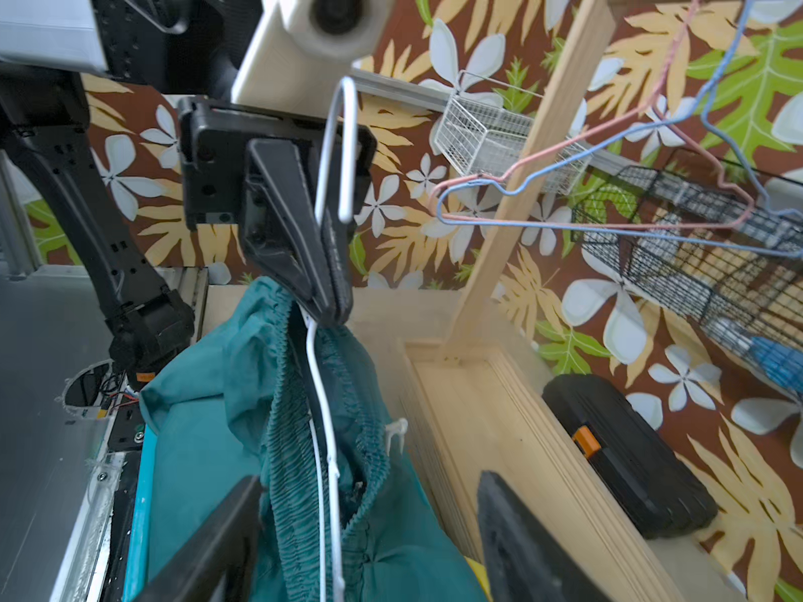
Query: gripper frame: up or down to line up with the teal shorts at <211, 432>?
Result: Down.
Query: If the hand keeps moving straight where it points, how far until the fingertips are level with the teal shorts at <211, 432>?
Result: ~16.2 cm.
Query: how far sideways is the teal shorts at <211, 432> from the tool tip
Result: Left 14.5 cm.
